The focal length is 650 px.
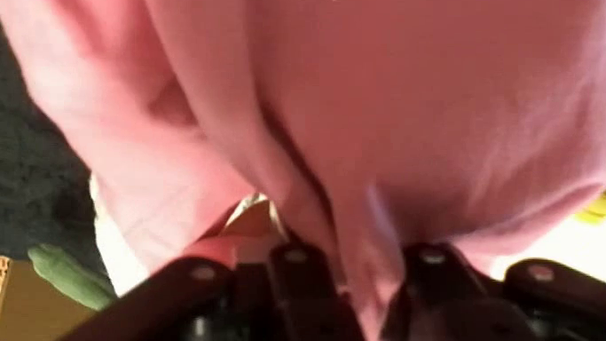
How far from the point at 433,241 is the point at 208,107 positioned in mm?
55

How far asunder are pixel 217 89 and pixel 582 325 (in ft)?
0.26

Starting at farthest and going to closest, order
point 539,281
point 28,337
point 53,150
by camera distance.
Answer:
point 28,337 → point 53,150 → point 539,281

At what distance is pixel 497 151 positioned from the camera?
144 mm

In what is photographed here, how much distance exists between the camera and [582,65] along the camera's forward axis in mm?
148

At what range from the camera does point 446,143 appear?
141 mm

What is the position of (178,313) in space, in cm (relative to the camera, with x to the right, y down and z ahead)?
(-2.1, 2.4, 10.7)

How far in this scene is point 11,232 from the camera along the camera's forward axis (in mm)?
437

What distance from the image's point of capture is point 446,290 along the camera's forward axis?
12.2 cm

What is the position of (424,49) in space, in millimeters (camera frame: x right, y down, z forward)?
(26, -26, 144)

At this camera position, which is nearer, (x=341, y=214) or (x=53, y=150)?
(x=341, y=214)

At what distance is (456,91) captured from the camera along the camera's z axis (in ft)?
0.47

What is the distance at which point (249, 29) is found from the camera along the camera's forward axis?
0.14 metres

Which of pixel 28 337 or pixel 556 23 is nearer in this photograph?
pixel 556 23

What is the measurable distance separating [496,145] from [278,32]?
0.05 m

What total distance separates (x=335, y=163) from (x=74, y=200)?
0.33 metres

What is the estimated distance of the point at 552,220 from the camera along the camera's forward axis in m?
0.15

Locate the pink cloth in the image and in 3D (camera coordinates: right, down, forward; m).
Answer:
(418, 29), at (0.025, -0.031, 0.145)
